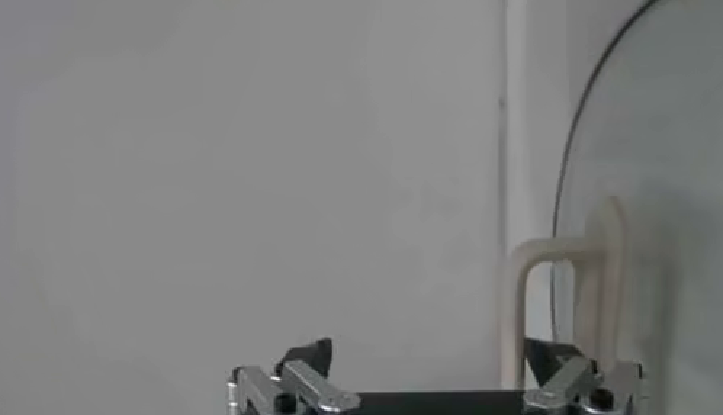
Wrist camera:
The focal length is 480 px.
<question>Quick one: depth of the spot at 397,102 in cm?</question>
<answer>About 53.7 cm from the camera.</answer>
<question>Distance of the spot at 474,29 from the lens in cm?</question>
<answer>About 51.7 cm.</answer>
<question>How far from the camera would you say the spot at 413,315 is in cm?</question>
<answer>Approximately 57.0 cm.</answer>
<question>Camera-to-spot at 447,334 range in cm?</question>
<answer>About 56.9 cm.</answer>
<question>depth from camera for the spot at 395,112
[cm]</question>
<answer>Around 53.9 cm.</answer>
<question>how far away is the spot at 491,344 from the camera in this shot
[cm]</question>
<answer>The camera is 56.5 cm from the spot at 491,344.</answer>
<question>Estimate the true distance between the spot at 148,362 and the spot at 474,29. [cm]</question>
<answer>My estimate is 55.9 cm.</answer>
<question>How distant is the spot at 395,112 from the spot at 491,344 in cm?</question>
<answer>I get 29.8 cm.</answer>
